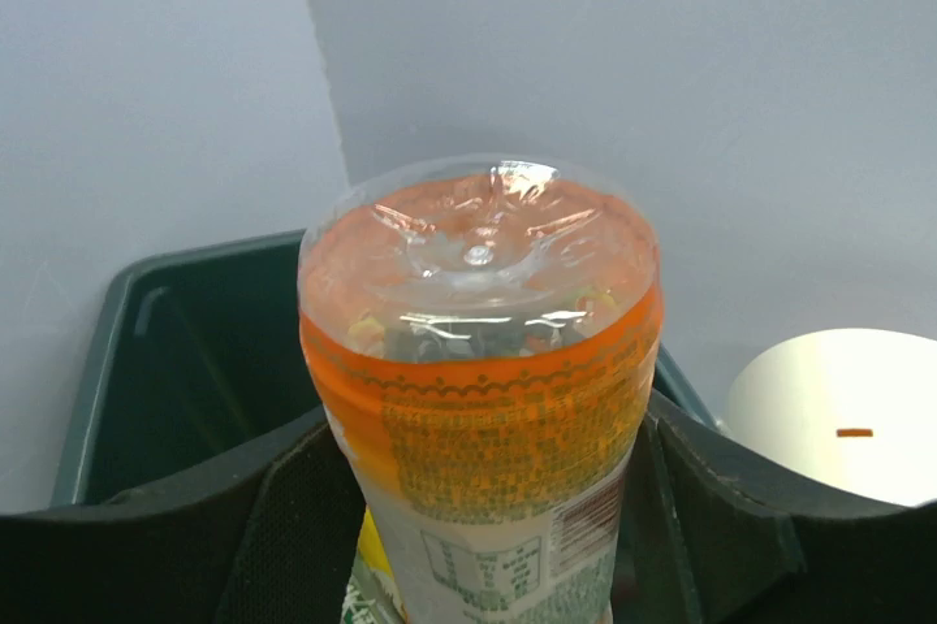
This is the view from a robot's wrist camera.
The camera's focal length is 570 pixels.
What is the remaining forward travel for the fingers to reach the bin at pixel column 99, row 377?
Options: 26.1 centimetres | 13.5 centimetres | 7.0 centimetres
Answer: 7.0 centimetres
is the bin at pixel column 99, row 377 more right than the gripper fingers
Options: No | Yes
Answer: No
